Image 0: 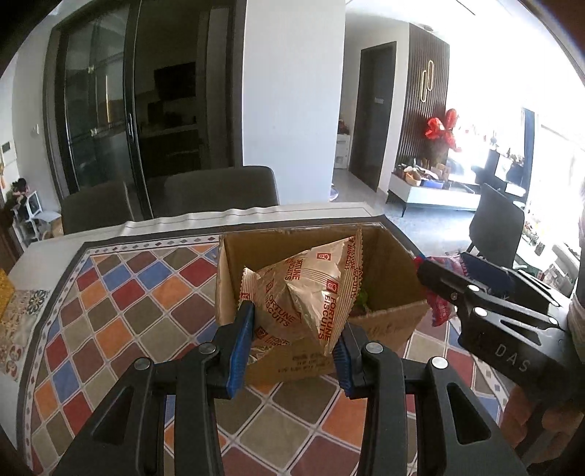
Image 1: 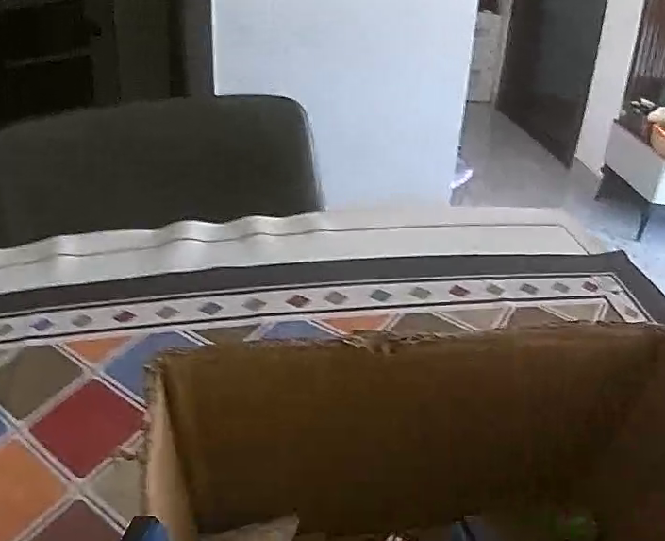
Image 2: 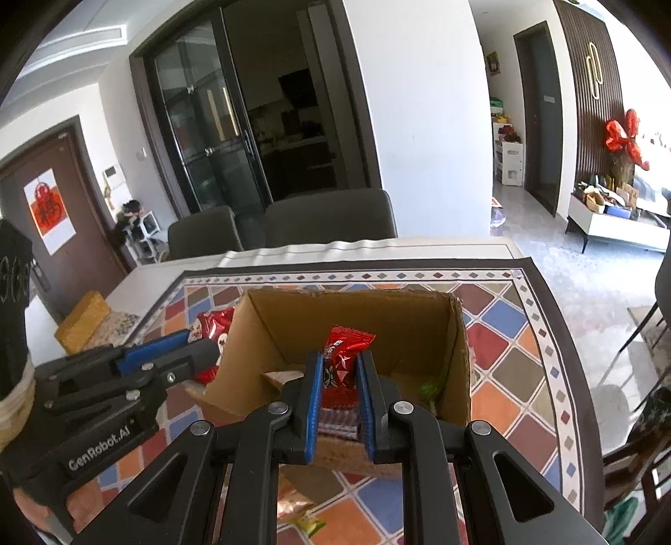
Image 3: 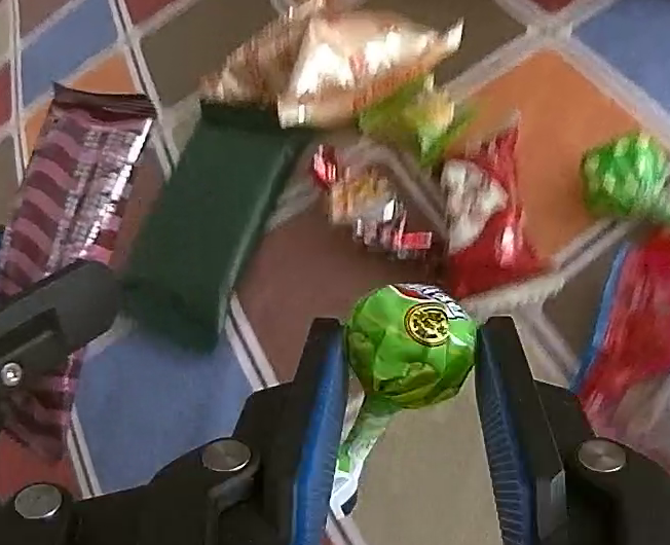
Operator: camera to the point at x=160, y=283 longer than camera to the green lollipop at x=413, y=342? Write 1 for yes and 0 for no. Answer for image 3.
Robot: 1
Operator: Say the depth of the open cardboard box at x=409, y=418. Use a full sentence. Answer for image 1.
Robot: The depth of the open cardboard box at x=409, y=418 is 24.2 cm.
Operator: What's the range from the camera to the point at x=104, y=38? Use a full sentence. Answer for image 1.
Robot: Seen from the camera, the point at x=104, y=38 lies at a depth of 137.3 cm.
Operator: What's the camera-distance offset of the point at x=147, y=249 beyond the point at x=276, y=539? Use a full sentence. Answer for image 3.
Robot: Seen from the camera, the point at x=147, y=249 lies further off than the point at x=276, y=539 by about 14.8 cm.
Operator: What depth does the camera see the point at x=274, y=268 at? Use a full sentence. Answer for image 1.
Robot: The distance between the camera and the point at x=274, y=268 comes out to 52.8 cm.
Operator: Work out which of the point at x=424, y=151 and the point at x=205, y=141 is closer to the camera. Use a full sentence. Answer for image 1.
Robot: Between the point at x=424, y=151 and the point at x=205, y=141, the one that comes first in depth is the point at x=205, y=141.
